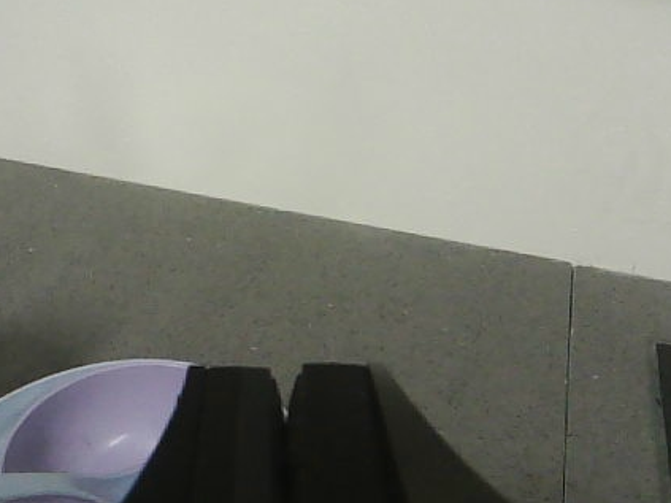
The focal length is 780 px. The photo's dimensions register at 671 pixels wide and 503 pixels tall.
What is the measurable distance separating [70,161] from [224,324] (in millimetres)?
327

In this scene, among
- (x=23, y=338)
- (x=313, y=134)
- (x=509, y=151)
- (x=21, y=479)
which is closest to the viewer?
(x=21, y=479)

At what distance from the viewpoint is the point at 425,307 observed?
0.634 m

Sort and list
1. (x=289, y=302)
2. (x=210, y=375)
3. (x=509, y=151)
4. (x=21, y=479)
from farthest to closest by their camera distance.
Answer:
(x=509, y=151)
(x=289, y=302)
(x=21, y=479)
(x=210, y=375)

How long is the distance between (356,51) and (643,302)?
310mm

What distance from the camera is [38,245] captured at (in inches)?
26.96

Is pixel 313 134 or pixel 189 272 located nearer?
pixel 189 272

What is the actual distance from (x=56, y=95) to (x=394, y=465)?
0.770m

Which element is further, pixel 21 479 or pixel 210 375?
pixel 21 479

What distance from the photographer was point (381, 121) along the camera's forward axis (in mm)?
693

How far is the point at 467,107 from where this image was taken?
26.17 inches

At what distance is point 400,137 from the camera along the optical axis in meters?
0.695

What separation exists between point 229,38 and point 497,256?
307 millimetres

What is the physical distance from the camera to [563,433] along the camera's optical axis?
0.524 meters

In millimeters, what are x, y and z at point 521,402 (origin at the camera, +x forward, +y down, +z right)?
(546, 101, 124)

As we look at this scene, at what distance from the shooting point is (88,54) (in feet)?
2.457

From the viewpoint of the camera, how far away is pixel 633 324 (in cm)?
63.0

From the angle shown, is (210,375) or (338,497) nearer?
(338,497)

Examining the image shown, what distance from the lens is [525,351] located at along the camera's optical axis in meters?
0.593

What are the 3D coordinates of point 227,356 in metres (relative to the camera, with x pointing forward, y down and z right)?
(0.568, 0.076, -0.077)

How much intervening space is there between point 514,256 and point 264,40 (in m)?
0.292

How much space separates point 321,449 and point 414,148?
2.013ft

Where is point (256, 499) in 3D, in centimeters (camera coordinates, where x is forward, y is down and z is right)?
(8.5, 2.6, -0.8)
